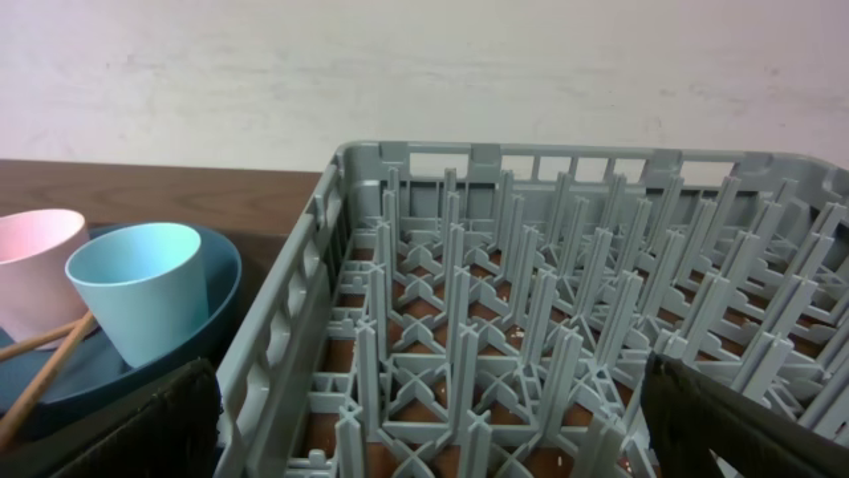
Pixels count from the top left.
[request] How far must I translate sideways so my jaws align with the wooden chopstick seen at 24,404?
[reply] Left 19.8 centimeters
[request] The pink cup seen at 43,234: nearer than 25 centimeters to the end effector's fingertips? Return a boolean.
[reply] False
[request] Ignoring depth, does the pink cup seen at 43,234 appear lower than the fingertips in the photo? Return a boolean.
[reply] False
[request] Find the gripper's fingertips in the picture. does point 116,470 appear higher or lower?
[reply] Lower
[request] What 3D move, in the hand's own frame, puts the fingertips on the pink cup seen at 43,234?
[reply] Left 27.5 centimeters, down 5.5 centimeters and forward 20.8 centimeters
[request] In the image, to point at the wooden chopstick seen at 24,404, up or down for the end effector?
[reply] Down
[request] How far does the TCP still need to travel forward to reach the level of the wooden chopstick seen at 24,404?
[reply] 8.6 centimeters
